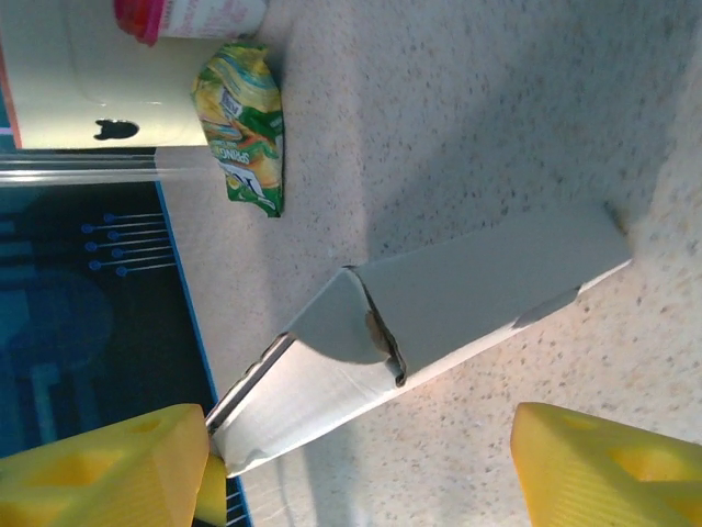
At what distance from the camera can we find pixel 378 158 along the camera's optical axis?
0.955 ft

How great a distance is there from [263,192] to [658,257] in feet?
1.057

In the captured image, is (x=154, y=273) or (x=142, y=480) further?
(x=154, y=273)

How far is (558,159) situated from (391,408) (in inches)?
8.28

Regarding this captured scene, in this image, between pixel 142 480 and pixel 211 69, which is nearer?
pixel 142 480

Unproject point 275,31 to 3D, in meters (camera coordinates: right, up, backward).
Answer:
(-0.068, 0.208, -0.376)

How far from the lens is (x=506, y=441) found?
0.238m

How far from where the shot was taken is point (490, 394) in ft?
0.794

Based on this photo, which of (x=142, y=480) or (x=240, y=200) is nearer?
(x=142, y=480)

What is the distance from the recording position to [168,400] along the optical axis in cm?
75.5

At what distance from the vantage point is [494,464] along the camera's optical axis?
24.7 centimetres

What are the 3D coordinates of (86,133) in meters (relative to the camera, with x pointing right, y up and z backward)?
(-0.263, 0.133, -0.419)

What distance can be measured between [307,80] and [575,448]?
340 mm

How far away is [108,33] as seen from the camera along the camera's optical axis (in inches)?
14.90

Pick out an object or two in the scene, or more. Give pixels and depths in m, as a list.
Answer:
- box (483, 286): 0.120 m

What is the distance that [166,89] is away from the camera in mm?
410

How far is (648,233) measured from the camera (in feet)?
0.548

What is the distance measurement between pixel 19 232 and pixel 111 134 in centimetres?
42.9
